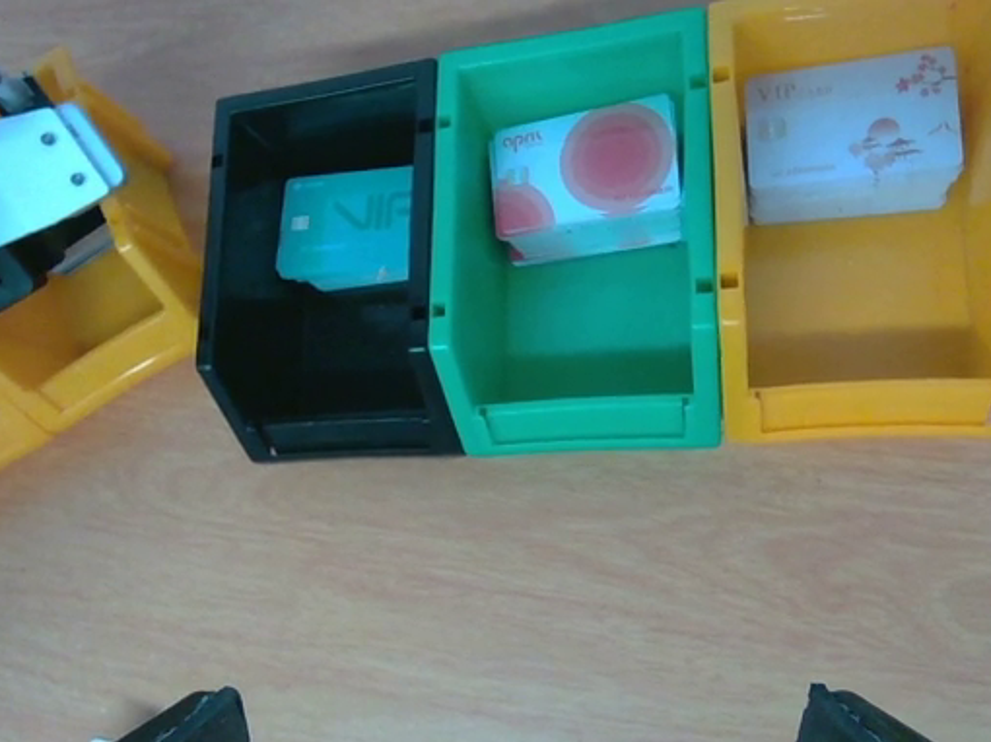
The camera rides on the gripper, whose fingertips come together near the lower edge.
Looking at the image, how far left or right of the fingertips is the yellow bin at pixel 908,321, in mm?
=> 176 to the right
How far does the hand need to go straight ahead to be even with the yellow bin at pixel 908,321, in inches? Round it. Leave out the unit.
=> 11
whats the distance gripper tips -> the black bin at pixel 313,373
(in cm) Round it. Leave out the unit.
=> 37
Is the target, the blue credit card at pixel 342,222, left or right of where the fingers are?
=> left
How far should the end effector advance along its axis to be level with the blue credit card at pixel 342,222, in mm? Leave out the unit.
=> 349
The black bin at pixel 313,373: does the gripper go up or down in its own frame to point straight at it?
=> down
